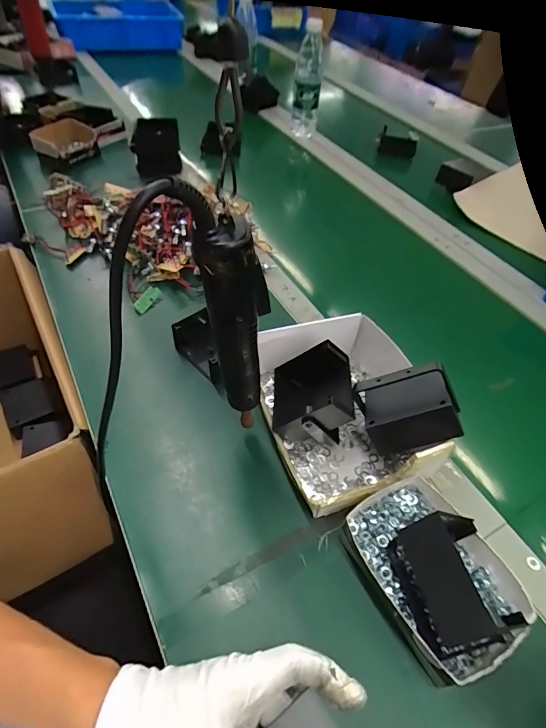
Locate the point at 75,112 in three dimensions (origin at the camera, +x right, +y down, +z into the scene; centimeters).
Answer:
(-41.5, -52.9, 86.4)

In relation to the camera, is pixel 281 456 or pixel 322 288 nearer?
pixel 281 456

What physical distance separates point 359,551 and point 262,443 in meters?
0.144

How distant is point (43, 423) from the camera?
2.251 ft

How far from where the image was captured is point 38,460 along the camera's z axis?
439 mm

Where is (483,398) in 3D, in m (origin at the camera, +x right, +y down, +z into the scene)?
(0.271, 0.045, 0.528)

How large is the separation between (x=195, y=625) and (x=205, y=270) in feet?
0.961

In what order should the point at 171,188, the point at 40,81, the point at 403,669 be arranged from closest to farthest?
the point at 171,188, the point at 403,669, the point at 40,81

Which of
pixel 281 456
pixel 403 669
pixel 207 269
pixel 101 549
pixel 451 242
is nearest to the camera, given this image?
pixel 207 269

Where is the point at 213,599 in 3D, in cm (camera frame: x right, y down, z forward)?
(-5.2, 20.5, 35.8)

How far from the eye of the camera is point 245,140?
3.712 ft

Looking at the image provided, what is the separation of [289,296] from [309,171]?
0.652 m

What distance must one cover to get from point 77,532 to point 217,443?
0.237 m

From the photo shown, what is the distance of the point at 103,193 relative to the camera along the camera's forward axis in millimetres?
700

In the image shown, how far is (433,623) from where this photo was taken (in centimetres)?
34.1

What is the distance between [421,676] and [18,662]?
300mm

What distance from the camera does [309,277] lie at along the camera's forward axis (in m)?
1.599

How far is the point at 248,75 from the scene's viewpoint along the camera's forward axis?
1.058 metres

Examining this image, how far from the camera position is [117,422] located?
0.475m

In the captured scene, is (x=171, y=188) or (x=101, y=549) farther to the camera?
(x=101, y=549)

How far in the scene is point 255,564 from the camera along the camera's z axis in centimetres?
37.7

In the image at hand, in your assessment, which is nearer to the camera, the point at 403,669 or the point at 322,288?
the point at 403,669

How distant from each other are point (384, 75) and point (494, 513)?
1.445 m
